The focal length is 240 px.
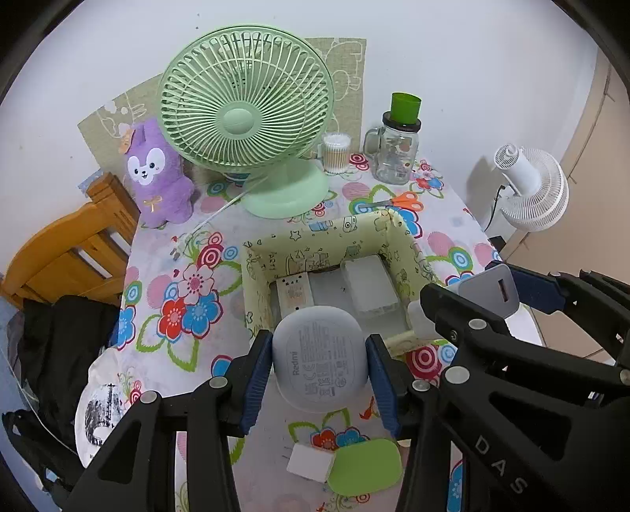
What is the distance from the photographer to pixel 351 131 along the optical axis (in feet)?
1.589

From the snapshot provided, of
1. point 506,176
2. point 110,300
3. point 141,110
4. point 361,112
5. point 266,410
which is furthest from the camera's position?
point 110,300

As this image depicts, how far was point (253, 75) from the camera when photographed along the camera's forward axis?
173 millimetres

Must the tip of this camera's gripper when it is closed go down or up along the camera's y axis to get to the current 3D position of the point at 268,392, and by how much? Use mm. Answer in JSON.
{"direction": "down", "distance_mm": 115}

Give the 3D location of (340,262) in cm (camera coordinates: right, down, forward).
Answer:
(3.2, -1.8, 34.1)

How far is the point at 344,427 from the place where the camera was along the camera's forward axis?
0.834 feet

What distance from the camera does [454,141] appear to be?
55.4 centimetres

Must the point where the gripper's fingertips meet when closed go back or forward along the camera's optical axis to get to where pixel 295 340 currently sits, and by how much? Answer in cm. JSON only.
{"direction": "back", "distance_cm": 2.4}

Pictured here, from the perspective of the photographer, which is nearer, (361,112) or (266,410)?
(266,410)

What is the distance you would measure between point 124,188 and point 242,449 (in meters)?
0.579

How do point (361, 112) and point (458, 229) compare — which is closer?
point (458, 229)

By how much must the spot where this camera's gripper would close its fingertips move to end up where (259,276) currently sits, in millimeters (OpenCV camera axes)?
(-70, -33, 158)

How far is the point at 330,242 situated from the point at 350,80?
1.203 feet

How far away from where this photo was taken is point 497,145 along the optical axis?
0.577 meters

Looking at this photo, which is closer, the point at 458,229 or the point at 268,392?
the point at 268,392

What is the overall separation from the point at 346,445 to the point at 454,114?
0.763m

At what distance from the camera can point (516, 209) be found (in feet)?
1.800

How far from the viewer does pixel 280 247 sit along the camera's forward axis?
288mm

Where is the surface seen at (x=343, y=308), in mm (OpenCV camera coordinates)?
(36, 45, 328)

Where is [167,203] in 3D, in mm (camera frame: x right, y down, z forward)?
(-290, -137, 388)

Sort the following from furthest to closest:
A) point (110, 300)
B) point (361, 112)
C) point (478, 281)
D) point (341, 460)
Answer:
1. point (110, 300)
2. point (361, 112)
3. point (341, 460)
4. point (478, 281)

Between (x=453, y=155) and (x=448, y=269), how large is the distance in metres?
0.482

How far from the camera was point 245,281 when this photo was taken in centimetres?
25.1

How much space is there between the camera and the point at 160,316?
336mm

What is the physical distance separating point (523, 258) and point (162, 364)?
5.436 ft

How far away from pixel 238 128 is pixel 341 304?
0.858 feet

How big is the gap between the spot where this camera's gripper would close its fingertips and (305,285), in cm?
19.2
